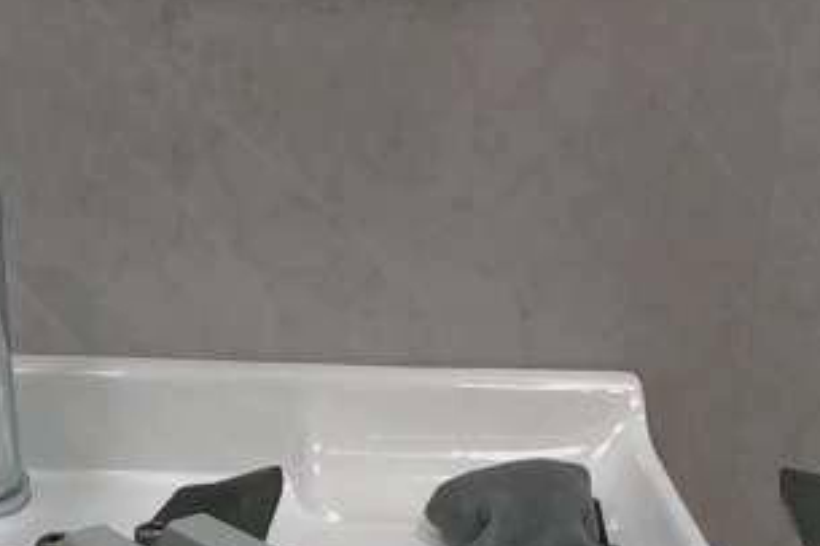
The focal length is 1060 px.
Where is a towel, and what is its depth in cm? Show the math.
Location: (509, 531)
Endpoints: (428, 522), (603, 518)
Size in pixels = √((603 − 428)² + (522 − 518)²) = 175 px
Actual size ≈ 9.8 cm
Distance from the camera = focal length × actual size / size in pixels = 1060 × 9.8 / 175 = 59.4 cm
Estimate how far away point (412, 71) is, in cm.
64.8
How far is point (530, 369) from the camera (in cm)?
70.5
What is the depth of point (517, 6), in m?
0.646
